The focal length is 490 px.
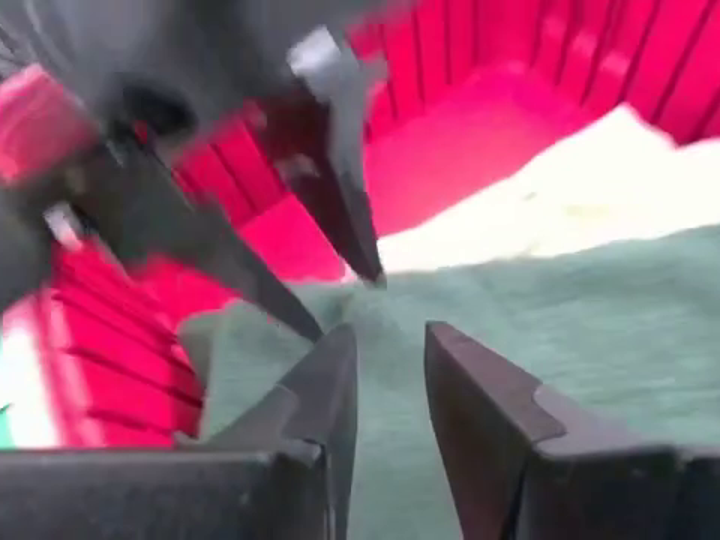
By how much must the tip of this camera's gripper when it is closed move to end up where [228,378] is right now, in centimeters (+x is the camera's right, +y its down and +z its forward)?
(-6.8, 3.2, 11.7)

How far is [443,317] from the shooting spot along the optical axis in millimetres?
243

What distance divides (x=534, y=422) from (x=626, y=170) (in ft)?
0.881

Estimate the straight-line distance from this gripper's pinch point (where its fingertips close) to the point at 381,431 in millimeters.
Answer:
124

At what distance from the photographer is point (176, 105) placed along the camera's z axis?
13.0 cm

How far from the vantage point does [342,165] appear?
0.174m

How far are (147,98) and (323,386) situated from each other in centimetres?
9.7

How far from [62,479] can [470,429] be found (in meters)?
0.061

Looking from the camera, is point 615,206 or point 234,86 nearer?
point 234,86

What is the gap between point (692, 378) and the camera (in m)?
0.202

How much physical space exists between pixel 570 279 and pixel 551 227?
1.60 inches

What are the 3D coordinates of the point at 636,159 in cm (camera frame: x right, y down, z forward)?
(16.1, -6.4, 29.0)

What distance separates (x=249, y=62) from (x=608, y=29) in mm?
339

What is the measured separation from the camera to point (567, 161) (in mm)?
296

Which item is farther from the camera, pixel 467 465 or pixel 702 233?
pixel 702 233

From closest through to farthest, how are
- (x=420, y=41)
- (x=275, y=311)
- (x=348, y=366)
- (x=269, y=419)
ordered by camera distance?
(x=269, y=419)
(x=348, y=366)
(x=275, y=311)
(x=420, y=41)

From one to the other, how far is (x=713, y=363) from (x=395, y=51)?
301 millimetres

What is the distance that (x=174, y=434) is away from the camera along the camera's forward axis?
20.0 centimetres

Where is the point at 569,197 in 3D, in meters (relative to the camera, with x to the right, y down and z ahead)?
(0.118, -0.041, 0.280)

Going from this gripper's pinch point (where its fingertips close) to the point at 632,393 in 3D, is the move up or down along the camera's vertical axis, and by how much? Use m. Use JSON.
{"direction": "down", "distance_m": 0.032}

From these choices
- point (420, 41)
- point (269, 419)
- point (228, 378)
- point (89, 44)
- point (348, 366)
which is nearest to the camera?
point (269, 419)

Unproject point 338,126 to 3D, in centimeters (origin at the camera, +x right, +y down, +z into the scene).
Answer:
(-0.8, -4.8, 16.4)

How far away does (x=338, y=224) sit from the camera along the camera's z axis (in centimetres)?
19.4

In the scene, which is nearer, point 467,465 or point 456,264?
point 467,465

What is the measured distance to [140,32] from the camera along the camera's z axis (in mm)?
117

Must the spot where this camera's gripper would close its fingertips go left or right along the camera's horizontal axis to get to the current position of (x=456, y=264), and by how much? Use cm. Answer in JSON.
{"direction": "right", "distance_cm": 4.6}

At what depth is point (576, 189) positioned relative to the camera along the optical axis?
0.927 ft
